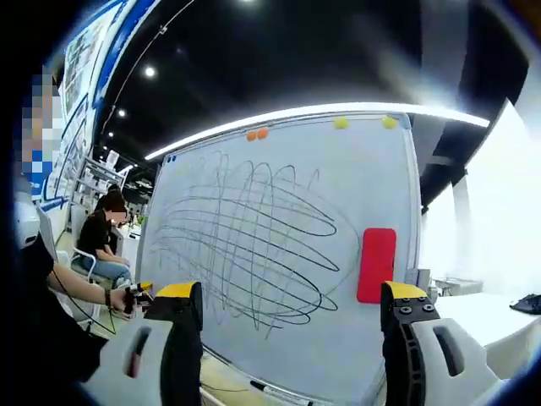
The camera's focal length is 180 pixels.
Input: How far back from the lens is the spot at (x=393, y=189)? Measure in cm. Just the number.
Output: 25.5
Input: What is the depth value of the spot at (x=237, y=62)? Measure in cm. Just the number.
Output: 157.7
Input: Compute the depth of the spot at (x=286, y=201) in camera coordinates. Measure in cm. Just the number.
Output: 33.2
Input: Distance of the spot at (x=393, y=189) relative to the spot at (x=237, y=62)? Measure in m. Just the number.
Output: 2.283
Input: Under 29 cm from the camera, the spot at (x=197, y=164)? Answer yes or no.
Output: No
